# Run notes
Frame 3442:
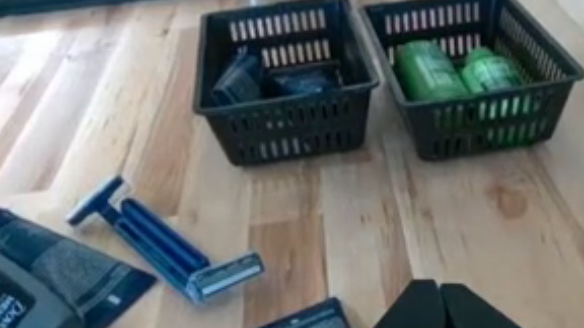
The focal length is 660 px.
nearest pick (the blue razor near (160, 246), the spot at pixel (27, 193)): the blue razor near (160, 246)
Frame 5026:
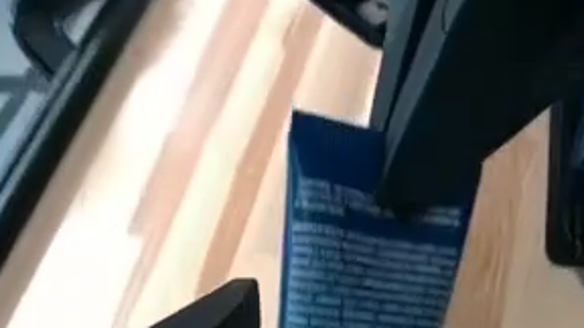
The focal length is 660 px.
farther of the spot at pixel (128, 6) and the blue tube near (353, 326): the spot at pixel (128, 6)
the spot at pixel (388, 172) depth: 13 cm
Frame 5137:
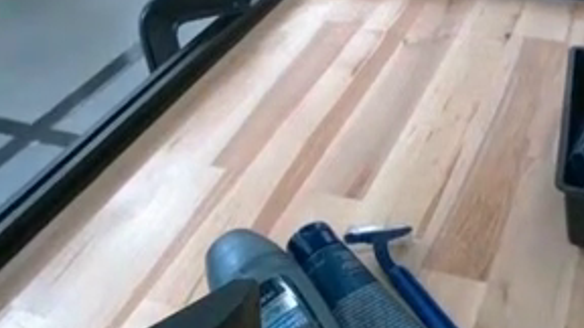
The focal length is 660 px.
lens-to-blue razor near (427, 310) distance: 33 cm
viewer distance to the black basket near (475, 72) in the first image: 45 cm
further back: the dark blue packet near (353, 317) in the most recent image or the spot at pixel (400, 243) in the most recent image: the spot at pixel (400, 243) in the most recent image
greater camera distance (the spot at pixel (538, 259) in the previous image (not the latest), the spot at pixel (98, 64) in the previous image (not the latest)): the spot at pixel (98, 64) in the previous image (not the latest)
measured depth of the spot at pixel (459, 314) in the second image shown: 27 cm
